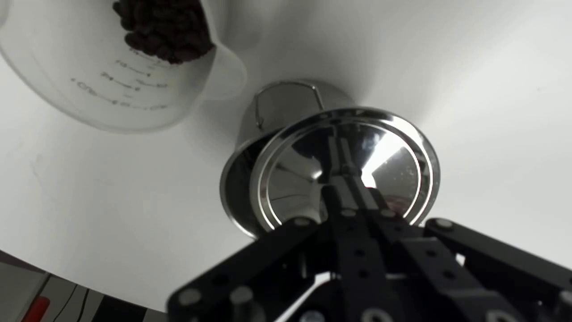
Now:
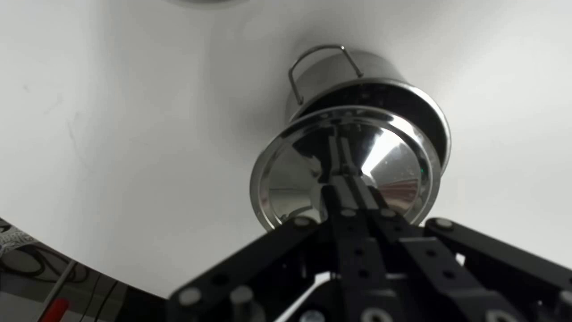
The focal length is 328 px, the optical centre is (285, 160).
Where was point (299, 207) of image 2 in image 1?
hidden
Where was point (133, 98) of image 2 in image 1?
[92, 144]
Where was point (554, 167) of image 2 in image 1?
[494, 211]
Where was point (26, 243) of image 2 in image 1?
hidden
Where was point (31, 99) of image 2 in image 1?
out of view
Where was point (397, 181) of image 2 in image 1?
moved
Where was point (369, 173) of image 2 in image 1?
moved
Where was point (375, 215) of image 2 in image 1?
on the gripper
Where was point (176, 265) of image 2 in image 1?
[146, 280]
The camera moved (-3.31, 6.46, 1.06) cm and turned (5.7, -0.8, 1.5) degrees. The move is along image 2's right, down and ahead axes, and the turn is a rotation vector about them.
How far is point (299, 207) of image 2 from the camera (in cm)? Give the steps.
In image 1: hidden, so can't triangulate
Depth by eye ≈ 19.4 cm
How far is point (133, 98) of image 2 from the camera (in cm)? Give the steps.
In image 1: (92, 144)
Lens distortion: small
Without the rotation = (92, 144) rotated by (-5.7, 0.8, -1.5) degrees = (98, 182)
Shift in y = 182 − 98 = 84 px
Pixels from centre = 182 − 160 = 22 px
Depth = (focal length × move down − pixels from centre × move ahead) ÷ shift = (328 × 6.46 − 22 × 1.06) ÷ 84 = (2118.88 − 23.32) ÷ 84 = 2095.56 ÷ 84 = 24.9 cm
